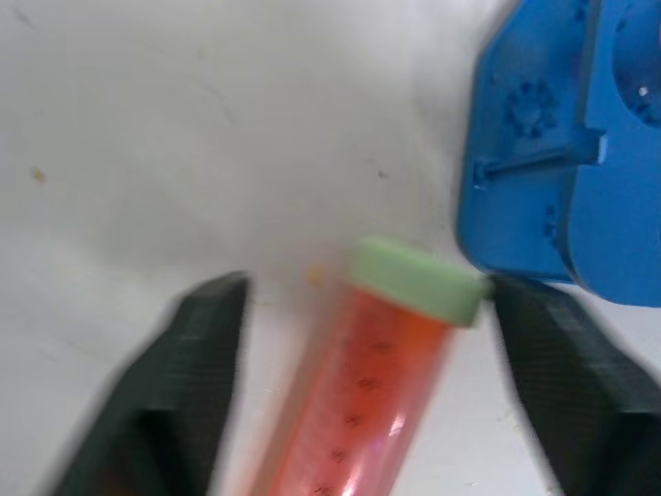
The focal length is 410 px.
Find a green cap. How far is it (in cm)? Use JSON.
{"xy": [415, 280], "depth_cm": 10.1}
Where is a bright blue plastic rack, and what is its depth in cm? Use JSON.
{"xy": [563, 145], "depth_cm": 8.9}
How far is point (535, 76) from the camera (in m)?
0.10
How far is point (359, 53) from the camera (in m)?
0.11
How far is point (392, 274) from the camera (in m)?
0.10
